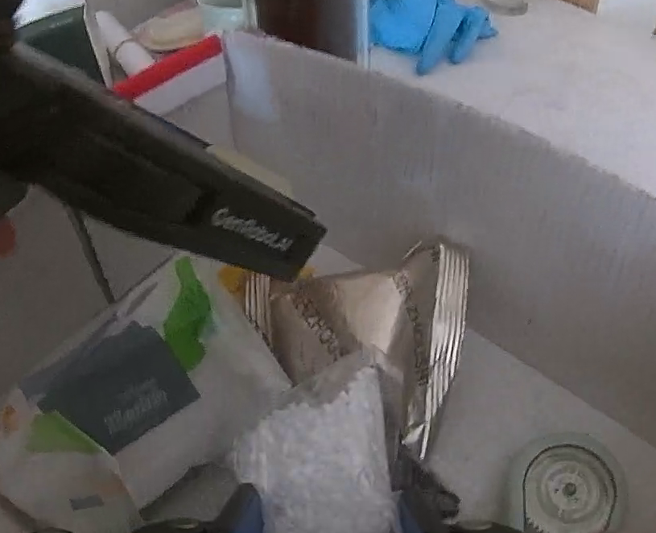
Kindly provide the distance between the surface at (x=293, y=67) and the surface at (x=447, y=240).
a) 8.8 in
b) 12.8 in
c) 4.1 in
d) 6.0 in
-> c
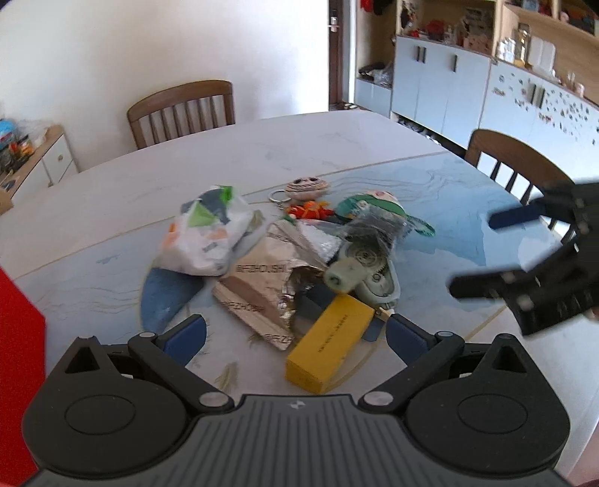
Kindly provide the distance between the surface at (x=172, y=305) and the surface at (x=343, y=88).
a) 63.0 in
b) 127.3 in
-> b
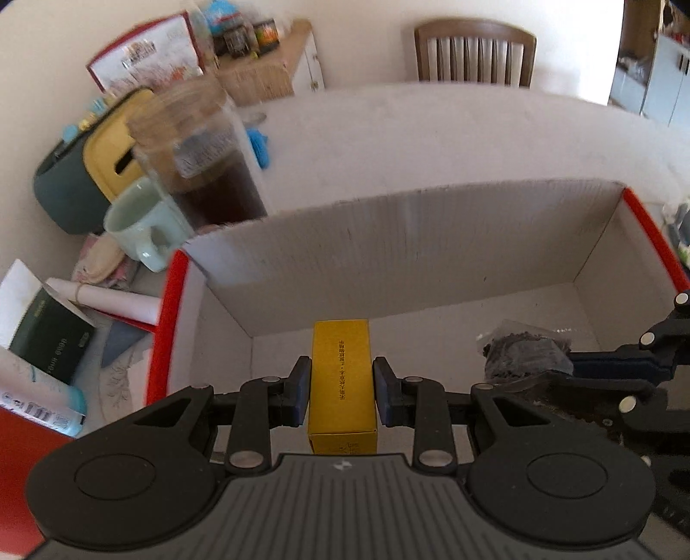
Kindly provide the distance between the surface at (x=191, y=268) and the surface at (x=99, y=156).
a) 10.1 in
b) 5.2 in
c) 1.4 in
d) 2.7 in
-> a
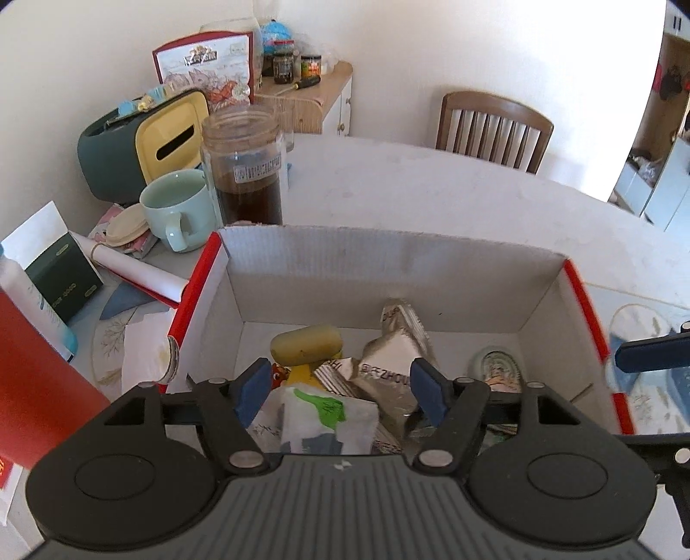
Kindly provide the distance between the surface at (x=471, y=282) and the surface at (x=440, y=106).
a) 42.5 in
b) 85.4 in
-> a
